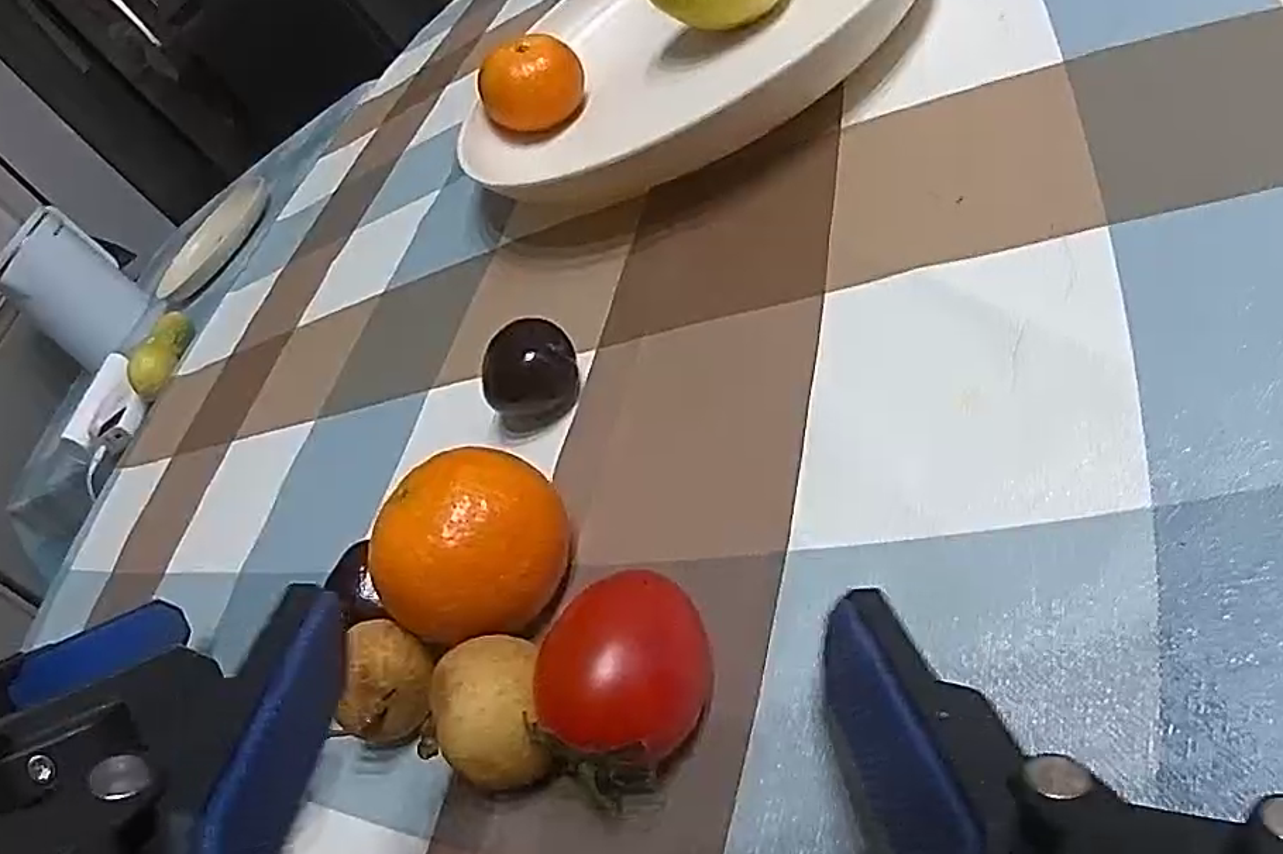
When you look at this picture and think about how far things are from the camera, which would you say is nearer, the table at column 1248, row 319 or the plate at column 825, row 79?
Closer: the table
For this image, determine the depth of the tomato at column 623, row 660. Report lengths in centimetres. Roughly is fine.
It's 13 cm away.
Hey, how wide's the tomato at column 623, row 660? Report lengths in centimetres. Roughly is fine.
The tomato at column 623, row 660: about 3 cm.
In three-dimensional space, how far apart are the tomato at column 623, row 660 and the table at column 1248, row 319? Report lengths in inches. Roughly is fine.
Roughly 5 in.
